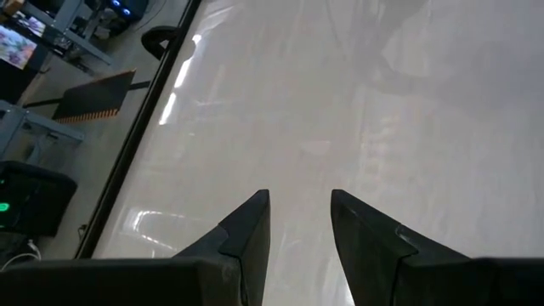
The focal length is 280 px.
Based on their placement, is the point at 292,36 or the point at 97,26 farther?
the point at 97,26

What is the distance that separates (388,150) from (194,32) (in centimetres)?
44.6

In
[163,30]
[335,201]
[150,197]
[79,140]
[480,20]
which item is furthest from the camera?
[79,140]

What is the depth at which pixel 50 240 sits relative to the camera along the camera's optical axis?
238.2 cm

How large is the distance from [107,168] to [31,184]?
63.9cm

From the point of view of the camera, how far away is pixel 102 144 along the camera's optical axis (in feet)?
8.391

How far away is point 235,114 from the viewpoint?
38.5cm

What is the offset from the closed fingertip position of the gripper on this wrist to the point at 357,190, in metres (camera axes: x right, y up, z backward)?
(0.068, -0.014, -0.150)

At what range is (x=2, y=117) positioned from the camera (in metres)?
2.427

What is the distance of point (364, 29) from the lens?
1.067ft

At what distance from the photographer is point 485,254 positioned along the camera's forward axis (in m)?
0.195

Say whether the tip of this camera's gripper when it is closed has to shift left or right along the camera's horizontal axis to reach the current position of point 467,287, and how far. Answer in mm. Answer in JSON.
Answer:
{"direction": "right", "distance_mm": 18}

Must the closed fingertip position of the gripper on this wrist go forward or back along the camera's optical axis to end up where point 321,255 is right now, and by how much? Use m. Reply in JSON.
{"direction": "forward", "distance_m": 0.144}

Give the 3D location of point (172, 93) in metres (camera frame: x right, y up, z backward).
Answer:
(-0.182, 0.111, -0.490)

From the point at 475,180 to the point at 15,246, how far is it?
340.7cm

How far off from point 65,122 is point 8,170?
1.180 m

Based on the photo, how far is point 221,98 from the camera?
1.356ft

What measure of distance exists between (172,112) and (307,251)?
0.332 m

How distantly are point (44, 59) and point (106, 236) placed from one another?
4511 mm

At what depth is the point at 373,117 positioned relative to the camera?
0.278 m

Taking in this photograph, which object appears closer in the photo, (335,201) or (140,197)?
(335,201)

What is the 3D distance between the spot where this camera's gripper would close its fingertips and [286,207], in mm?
184

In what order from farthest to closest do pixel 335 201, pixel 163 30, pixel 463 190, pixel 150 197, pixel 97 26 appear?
pixel 97 26
pixel 163 30
pixel 150 197
pixel 463 190
pixel 335 201

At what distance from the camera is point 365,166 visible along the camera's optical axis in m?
0.264

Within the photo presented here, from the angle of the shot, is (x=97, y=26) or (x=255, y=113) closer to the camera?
(x=255, y=113)

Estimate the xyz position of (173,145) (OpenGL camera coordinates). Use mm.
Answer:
(-158, 15, -430)

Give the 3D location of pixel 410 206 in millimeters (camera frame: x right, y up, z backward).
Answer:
(114, -43, -231)
